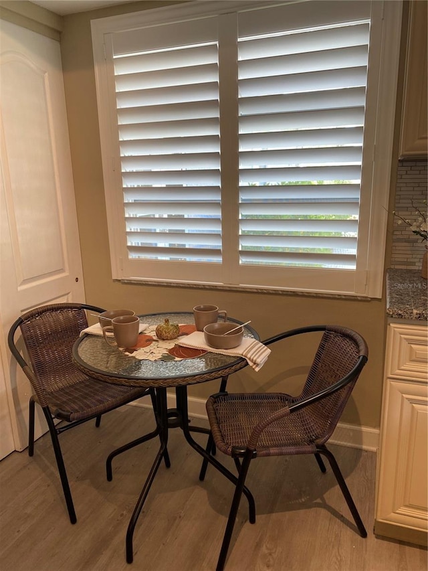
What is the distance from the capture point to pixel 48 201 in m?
2.35

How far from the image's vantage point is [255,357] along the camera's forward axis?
5.01 feet

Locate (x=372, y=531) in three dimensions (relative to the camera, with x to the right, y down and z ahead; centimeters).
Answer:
(65, 101, 167)

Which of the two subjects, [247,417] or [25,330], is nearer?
[247,417]

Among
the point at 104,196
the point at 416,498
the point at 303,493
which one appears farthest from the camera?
the point at 104,196

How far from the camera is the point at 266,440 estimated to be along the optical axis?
5.10 ft

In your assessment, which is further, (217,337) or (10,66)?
(10,66)

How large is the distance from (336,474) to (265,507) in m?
0.41

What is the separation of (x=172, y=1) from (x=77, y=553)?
2574 mm

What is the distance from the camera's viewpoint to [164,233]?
7.75ft

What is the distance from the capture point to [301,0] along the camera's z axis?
185 centimetres

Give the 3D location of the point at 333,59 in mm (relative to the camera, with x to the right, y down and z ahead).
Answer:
(547, -1036, 1859)

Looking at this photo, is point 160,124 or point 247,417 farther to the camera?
point 160,124

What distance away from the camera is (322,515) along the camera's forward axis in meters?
1.76

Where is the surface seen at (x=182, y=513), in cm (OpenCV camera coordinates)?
(-14, 100, 179)

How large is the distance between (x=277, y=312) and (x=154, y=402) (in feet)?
2.68

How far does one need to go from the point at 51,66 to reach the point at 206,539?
8.32ft

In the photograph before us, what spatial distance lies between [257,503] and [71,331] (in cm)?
131

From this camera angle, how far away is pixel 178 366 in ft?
4.87

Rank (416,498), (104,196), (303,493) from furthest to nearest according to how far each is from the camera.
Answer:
(104,196) > (303,493) > (416,498)

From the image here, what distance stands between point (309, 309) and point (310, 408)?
0.58 metres

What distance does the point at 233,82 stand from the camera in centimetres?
203

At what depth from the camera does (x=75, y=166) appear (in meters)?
2.50
